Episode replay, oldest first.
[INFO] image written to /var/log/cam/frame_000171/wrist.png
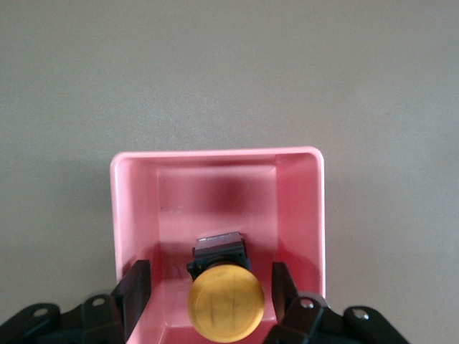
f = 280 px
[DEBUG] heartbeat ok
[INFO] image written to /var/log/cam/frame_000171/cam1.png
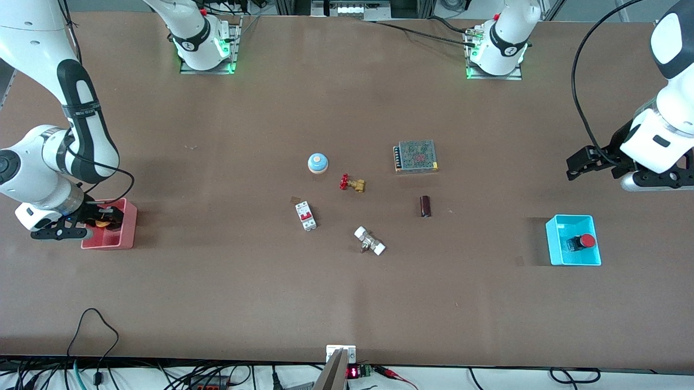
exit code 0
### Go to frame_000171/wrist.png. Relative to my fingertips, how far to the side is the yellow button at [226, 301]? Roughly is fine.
8 mm right

